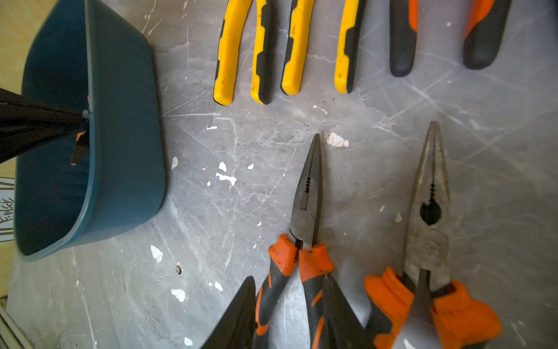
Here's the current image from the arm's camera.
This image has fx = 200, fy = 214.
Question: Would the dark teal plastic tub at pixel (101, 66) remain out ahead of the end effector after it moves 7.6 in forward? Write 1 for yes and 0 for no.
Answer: 0

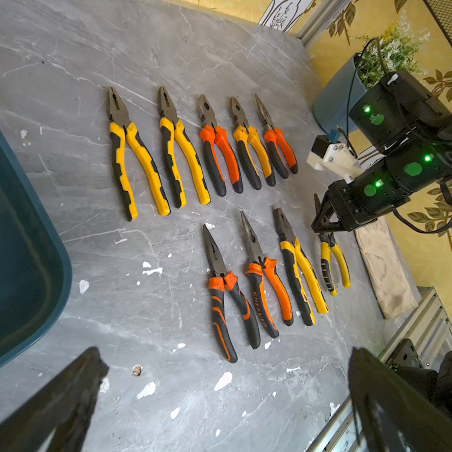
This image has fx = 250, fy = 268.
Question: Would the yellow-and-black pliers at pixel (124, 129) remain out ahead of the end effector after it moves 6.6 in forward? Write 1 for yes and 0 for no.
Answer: 1

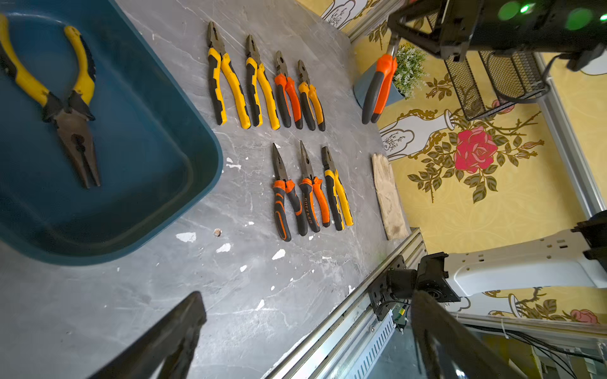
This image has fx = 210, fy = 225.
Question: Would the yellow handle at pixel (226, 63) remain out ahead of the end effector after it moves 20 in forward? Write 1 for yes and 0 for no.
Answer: 0

